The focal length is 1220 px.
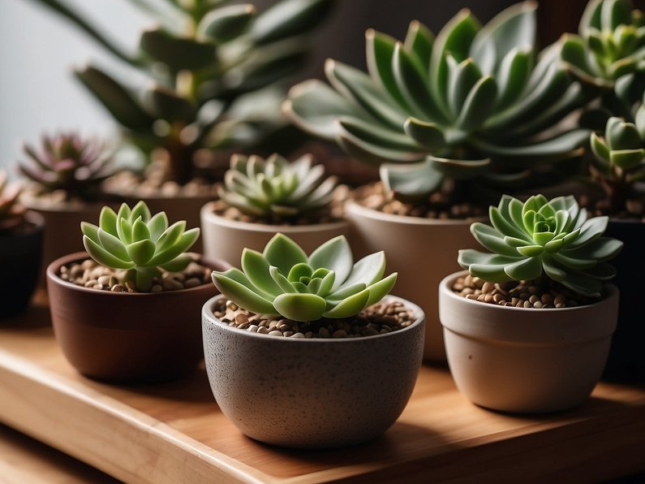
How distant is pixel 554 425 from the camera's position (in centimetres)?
76

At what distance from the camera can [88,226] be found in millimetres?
777

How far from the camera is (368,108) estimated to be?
0.89 meters

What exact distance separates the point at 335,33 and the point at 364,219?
661 mm

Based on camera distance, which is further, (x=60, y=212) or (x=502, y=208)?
(x=60, y=212)

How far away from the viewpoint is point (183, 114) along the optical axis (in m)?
1.05

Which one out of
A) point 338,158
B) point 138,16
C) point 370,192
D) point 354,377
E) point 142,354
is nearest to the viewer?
point 354,377

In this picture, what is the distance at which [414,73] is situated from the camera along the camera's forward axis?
842 millimetres

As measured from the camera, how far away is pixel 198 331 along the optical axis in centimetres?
82

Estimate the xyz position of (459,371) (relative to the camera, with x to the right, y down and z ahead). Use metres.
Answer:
(0.09, 0.08, 0.79)

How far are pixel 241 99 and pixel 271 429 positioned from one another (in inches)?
22.9

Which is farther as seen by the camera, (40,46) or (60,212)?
(40,46)

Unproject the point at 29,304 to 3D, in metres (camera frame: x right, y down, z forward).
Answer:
(-0.25, 0.05, 1.03)

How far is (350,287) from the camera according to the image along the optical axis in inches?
27.7

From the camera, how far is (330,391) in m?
0.68

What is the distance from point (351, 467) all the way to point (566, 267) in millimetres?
184

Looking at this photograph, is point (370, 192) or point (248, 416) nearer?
point (248, 416)

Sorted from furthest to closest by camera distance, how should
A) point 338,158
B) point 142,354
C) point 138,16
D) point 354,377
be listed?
point 138,16 > point 338,158 > point 142,354 > point 354,377

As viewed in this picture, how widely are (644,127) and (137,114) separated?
0.46 meters

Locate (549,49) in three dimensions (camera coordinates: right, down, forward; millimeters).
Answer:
(168, -142, 902)

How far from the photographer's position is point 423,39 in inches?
34.6

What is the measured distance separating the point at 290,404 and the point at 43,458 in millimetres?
276

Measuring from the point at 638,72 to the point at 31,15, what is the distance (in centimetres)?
112
